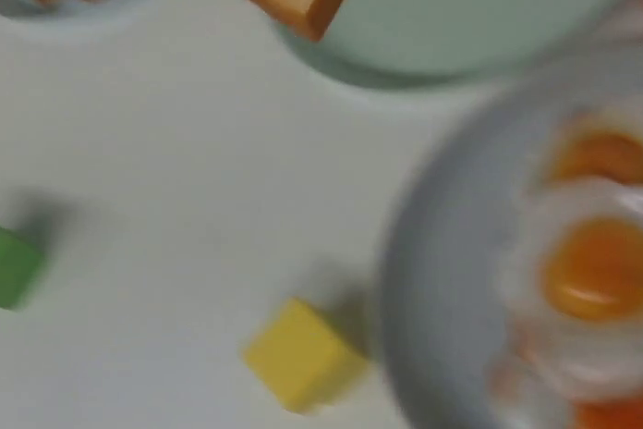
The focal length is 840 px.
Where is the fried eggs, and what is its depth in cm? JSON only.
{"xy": [607, 273], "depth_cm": 30.7}
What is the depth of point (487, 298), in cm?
34.4
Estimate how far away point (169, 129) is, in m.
0.431
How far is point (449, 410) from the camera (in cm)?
33.9
